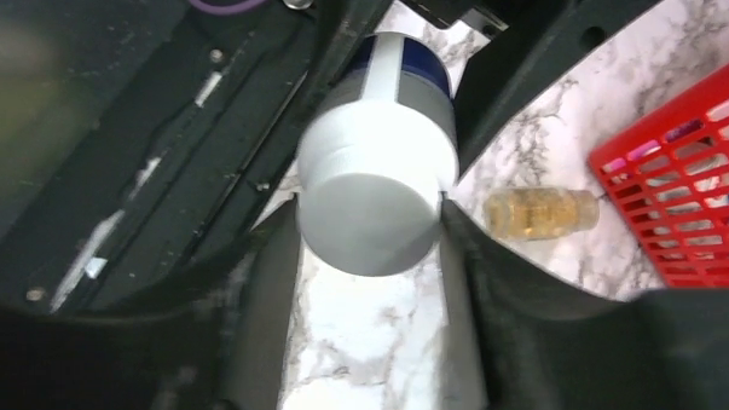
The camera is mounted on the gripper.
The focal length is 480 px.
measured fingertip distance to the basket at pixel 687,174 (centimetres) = 33.8
